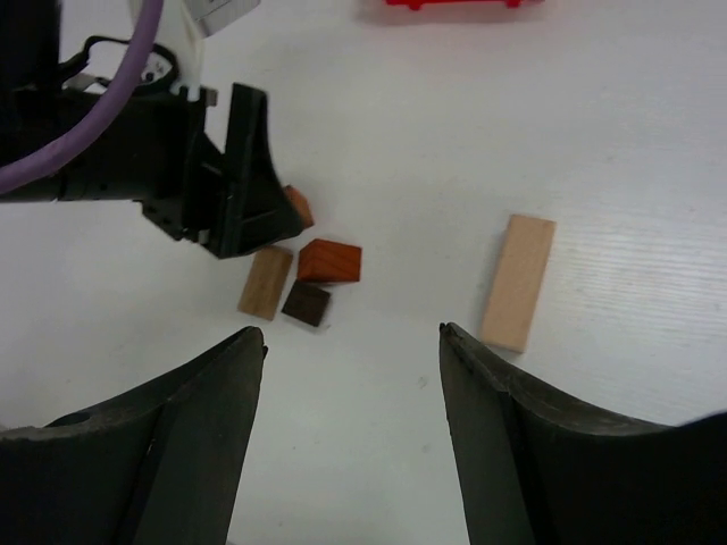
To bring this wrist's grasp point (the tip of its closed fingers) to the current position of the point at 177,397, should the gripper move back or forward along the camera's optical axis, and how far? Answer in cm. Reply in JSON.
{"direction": "back", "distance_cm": 6.3}

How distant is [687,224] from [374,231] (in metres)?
0.22

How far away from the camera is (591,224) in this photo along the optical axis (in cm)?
31.5

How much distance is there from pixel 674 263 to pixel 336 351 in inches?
9.64

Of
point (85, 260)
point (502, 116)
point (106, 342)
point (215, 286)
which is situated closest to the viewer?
point (502, 116)

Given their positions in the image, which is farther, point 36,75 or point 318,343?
point 318,343

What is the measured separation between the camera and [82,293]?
47.3cm

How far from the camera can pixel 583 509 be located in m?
0.06

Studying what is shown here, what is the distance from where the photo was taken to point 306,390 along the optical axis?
360 millimetres

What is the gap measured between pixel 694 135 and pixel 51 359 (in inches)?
23.86

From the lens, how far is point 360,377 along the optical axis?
346mm

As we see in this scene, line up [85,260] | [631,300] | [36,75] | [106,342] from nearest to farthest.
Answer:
[36,75] → [631,300] → [106,342] → [85,260]

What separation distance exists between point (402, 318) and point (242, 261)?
16.3 cm

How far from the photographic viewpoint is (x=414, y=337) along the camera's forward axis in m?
0.34

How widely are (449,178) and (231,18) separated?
196 millimetres

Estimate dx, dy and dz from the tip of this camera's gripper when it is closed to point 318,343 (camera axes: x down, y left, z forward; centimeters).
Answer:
(3.6, 3.3, 21.6)

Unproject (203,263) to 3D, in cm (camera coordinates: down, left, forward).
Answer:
(-1.1, 15.4, 42.6)

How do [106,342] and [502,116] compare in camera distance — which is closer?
[502,116]

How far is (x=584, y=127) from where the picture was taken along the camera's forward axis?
1.097 feet

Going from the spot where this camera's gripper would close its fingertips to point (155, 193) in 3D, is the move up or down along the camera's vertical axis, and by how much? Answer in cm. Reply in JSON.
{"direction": "up", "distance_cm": 6.6}

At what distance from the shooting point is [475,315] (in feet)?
1.08

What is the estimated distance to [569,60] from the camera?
0.35 metres

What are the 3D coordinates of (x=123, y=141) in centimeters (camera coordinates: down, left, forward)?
(-6.8, 12.2, 22.5)

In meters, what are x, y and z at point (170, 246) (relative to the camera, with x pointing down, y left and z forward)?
(-0.029, 0.194, 0.446)

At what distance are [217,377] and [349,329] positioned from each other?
256 millimetres

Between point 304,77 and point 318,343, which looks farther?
point 304,77

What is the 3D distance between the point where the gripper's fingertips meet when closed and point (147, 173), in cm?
16.3
